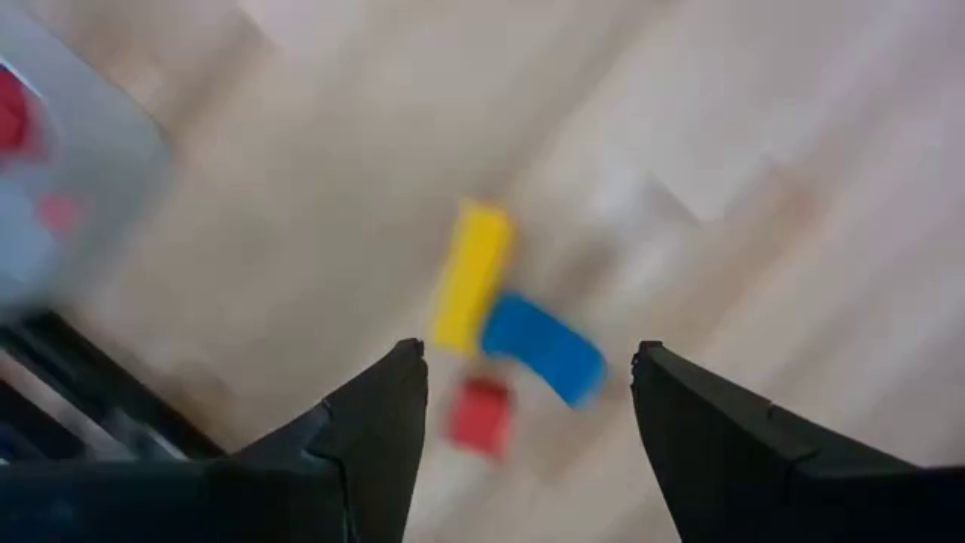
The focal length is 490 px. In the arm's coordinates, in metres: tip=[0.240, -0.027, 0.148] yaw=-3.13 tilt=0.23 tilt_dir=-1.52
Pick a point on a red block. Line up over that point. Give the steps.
Red block: at (480, 415)
Going straight down, the gripper lands at: (509, 277)
Gap right in the image ≈ -0.015 m
Gap up in the image ≈ -0.067 m
Image right, in the arm's axes = (cos(yaw), sin(yaw)) = (cos(-3.13), sin(-3.13)) = (-1.000, -0.012)
Image up, in the arm's axes = (-sin(yaw), cos(yaw)) = (0.012, -1.000)
Move = gap right * image right + gap up * image up = -0.015 * (-1.000, -0.012) + (-0.067) * (0.012, -1.000) = (0.014, 0.067) m
New position = tip + move = (0.240, -0.027) + (0.014, 0.067) = (0.254, 0.040) m
Distance to move = sqrt(0.014^2 + 0.067^2) = 0.068 m
Lined up before the move (within 0.02 m)? 0.068 >= 0.02, so no
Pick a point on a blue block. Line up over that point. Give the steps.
Blue block: at (523, 334)
Going straight down, the gripper lands at: (509, 277)
Gap right in the image ≈ 0.008 m
Gap up in the image ≈ -0.027 m
Image right, in the arm's axes = (cos(yaw), sin(yaw)) = (cos(-3.13), sin(-3.13)) = (-1.000, -0.012)
Image up, in the arm's axes = (-sin(yaw), cos(yaw)) = (0.012, -1.000)
Move = gap right * image right + gap up * image up = 0.008 * (-1.000, -0.012) + (-0.027) * (0.012, -1.000) = (-0.008, 0.027) m
New position = tip + move = (0.240, -0.027) + (-0.008, 0.027) = (0.232, 0.000) m
Distance to move = sqrt((-0.008)^2 + 0.027^2) = 0.028 m
Lined up before the move (within 0.02 m)? 0.028 >= 0.02, so no
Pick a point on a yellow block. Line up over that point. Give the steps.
Yellow block: at (480, 246)
Going straight down, the gripper lands at: (509, 277)
Gap right in the image ≈ -0.016 m
Gap up in the image ≈ 0.018 m
Image right, in the arm's axes = (cos(yaw), sin(yaw)) = (cos(-3.13), sin(-3.13)) = (-1.000, -0.012)
Image up, in the arm's axes = (-sin(yaw), cos(yaw)) = (0.012, -1.000)
Move = gap right * image right + gap up * image up = -0.016 * (-1.000, -0.012) + 0.018 * (0.012, -1.000) = (0.016, -0.018) m
New position = tip + move = (0.240, -0.027) + (0.016, -0.018) = (0.256, -0.045) m
Distance to move = sqrt(0.016^2 + (-0.018)^2) = 0.024 m
Lined up before the move (within 0.02 m)? 0.024 >= 0.02, so no
